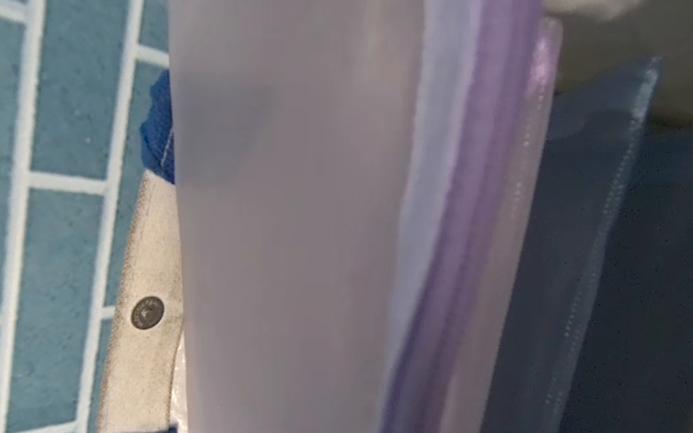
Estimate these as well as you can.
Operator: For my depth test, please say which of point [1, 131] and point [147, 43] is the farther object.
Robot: point [147, 43]
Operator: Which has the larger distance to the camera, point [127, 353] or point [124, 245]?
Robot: point [124, 245]
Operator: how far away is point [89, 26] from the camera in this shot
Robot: about 20.6 centimeters
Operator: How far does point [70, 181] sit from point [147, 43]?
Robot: about 7.1 centimeters
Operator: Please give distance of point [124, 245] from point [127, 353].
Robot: about 7.3 centimeters
